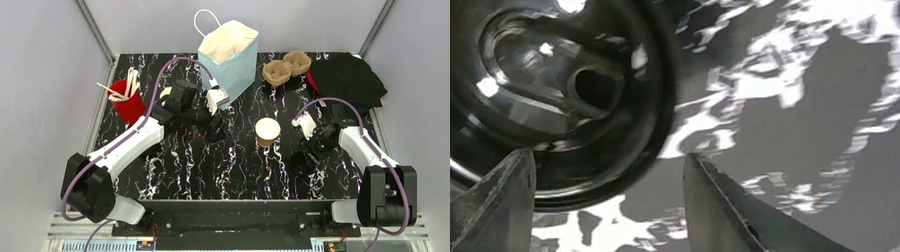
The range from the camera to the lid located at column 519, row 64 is 170 millimeters.
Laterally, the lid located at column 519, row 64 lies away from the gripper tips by 28 millimeters to the left.
